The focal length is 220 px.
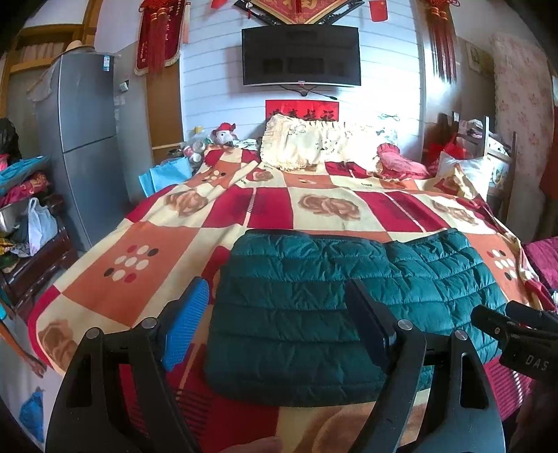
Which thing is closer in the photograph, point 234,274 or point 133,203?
point 234,274

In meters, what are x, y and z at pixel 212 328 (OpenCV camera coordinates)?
(-0.070, 0.111, 0.211)

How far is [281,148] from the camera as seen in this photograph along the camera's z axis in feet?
3.74

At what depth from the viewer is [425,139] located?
113.8 centimetres

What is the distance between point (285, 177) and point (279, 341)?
0.84m

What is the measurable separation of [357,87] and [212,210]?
3.946 ft

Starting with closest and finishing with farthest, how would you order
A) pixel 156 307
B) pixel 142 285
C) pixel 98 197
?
1. pixel 156 307
2. pixel 142 285
3. pixel 98 197

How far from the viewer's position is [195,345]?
0.26m

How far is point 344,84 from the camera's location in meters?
1.01

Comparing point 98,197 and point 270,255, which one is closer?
point 270,255

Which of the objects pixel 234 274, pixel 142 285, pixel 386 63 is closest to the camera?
pixel 234 274

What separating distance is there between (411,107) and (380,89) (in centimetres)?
24.8

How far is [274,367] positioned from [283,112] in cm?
142.0

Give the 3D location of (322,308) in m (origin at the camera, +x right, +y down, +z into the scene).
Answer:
(0.050, 0.087, 0.215)

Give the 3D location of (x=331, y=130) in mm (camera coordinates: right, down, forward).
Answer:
(353, -611, 1219)

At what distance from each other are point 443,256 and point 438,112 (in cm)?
142.1

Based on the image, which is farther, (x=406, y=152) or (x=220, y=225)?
(x=406, y=152)

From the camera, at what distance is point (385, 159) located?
1123mm

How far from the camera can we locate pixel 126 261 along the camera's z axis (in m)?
0.42

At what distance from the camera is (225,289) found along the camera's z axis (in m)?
0.25

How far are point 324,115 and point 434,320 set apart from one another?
1364 mm

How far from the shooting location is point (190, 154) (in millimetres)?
1181

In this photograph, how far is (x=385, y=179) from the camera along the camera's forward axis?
3.289 feet
